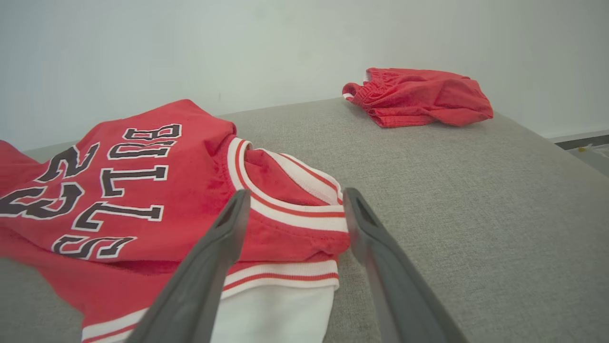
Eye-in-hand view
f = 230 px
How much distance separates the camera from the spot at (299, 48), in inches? About 20 inches
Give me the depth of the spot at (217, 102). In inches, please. About 22 inches
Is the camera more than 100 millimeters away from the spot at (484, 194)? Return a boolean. True
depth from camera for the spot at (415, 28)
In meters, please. About 0.51 meters
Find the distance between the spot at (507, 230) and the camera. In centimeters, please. About 17 centimeters
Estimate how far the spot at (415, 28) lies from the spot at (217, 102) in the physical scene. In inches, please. About 19 inches
